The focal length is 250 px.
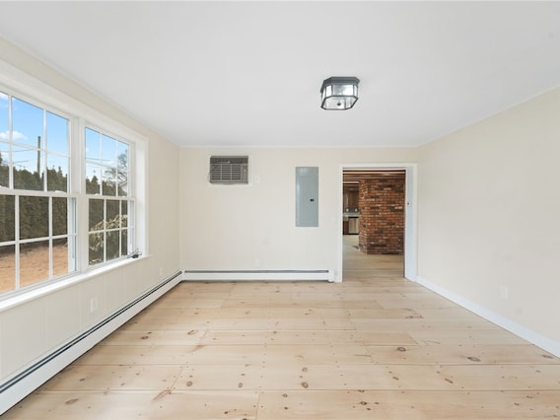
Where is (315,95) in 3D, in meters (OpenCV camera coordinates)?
(0.32, -1.07, 2.29)

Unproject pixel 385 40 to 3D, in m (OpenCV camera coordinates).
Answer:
(0.65, -1.06, 1.55)

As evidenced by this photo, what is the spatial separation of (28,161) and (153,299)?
2207mm

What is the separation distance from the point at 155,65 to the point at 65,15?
54 centimetres

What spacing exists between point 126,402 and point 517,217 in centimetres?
376

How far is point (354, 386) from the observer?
1.81 metres

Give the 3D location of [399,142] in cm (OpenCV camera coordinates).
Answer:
(196, -111, 407)

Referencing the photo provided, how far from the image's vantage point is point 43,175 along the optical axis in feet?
6.20

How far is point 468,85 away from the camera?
2.14m

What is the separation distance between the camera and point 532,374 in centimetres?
197

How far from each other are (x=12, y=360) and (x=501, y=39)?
145 inches

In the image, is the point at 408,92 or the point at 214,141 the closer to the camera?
the point at 408,92

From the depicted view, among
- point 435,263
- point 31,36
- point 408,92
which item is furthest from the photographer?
point 435,263

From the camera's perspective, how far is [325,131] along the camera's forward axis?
3.43 m

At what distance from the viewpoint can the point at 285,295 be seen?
367 cm

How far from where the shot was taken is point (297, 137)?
3.74 metres

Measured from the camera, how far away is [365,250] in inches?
285

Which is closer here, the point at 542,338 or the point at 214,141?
the point at 542,338

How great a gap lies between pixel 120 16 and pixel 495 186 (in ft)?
12.1

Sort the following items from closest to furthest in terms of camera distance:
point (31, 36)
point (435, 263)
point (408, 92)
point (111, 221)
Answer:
point (31, 36) → point (408, 92) → point (111, 221) → point (435, 263)

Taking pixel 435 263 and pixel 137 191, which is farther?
pixel 435 263

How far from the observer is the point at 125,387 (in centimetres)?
176

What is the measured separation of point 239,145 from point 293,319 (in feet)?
9.43
